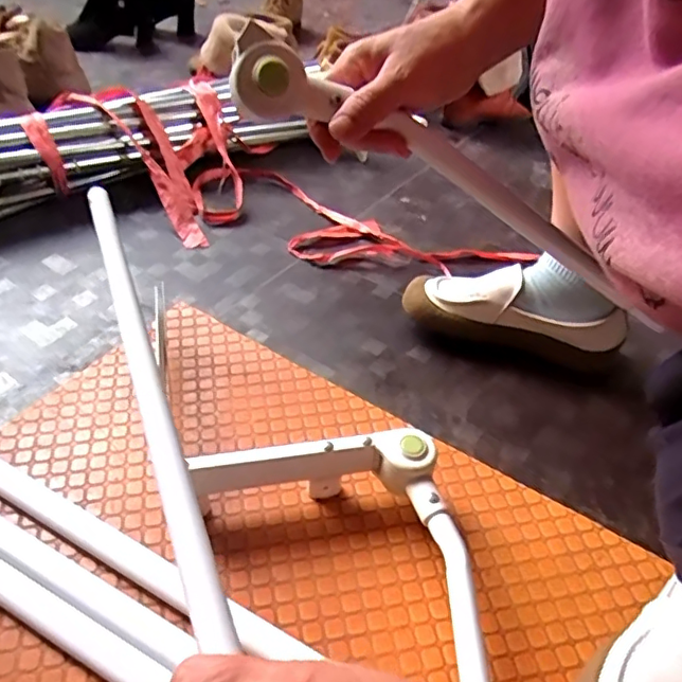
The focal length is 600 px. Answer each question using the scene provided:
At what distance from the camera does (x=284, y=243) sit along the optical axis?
2.646 ft

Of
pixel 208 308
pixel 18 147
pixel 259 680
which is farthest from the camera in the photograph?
pixel 18 147

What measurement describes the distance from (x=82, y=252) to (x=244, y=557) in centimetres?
47.9

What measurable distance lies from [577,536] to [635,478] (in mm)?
96

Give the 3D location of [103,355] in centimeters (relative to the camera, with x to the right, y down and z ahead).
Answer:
(-25.2, 1.5, 64.0)

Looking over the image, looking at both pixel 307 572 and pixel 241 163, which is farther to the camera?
pixel 241 163

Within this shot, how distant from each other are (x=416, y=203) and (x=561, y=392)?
0.395m

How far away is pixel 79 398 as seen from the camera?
0.597m

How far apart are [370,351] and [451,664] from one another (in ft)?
1.083

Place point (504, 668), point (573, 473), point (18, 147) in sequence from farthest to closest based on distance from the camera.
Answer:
point (18, 147) → point (573, 473) → point (504, 668)

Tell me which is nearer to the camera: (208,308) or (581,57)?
(581,57)

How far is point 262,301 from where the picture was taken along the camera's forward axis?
725 millimetres

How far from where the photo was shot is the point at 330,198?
2.997ft

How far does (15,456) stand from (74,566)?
0.431 ft

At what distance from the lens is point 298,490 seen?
533 mm

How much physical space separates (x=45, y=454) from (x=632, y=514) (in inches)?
20.80

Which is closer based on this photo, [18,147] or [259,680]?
[259,680]

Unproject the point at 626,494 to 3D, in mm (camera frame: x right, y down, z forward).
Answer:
(260, 139, 550)

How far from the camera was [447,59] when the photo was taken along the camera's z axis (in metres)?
0.384

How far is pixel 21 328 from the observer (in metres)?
0.661

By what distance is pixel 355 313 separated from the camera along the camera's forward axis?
2.356 feet

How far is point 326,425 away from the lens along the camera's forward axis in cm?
59.4

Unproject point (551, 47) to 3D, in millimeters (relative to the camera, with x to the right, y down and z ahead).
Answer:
(96, -134, 276)
